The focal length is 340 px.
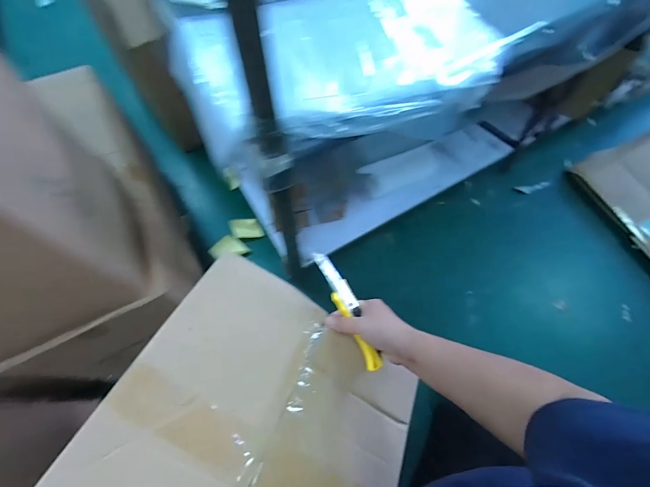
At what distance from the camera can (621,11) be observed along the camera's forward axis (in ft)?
2.811

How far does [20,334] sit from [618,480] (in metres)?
1.025

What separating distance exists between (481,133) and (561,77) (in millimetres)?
335

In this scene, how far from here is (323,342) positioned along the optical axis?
0.480 m

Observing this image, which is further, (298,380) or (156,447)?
(298,380)

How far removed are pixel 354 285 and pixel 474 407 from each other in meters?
1.172

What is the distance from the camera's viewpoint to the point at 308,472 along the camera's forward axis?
0.412 m

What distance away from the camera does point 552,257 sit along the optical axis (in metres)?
1.533

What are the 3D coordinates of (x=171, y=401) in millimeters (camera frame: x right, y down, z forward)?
(-177, 184, 399)

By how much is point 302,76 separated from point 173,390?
0.561 m

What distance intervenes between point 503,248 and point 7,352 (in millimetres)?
1810

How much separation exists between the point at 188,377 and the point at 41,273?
1.896 feet

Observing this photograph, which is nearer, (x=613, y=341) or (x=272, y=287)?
(x=272, y=287)

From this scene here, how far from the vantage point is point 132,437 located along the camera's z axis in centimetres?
36.7

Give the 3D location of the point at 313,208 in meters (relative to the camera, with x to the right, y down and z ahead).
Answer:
(-0.037, -0.108, 1.079)

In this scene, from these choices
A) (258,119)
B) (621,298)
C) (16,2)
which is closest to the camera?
(258,119)

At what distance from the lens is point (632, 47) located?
4.478 ft

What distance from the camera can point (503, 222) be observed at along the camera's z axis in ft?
5.349

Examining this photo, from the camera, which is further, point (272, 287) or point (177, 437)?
point (272, 287)

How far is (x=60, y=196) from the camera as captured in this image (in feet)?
1.833

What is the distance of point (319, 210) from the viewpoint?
1.105 metres

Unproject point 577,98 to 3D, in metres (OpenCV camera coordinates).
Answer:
(1.270, -0.728, 1.730)

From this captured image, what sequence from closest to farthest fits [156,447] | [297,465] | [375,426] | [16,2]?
[156,447], [297,465], [375,426], [16,2]
